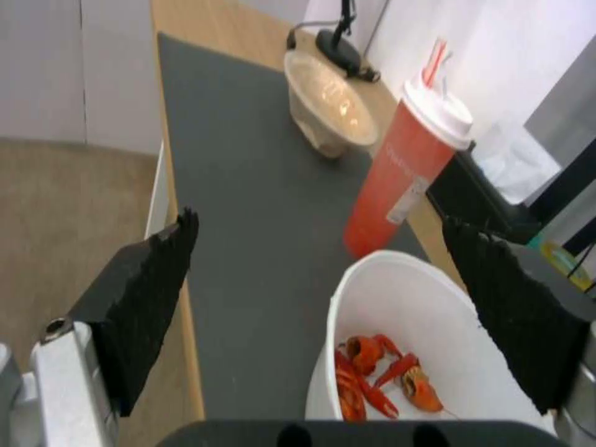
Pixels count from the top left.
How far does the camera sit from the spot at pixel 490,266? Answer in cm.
around 9.6cm
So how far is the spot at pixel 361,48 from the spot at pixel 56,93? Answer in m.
around 1.122m
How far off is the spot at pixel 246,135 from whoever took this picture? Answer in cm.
around 48.3cm
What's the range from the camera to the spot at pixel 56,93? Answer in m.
around 1.110m
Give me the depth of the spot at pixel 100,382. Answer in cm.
around 7.0cm
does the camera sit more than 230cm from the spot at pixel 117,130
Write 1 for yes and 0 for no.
0
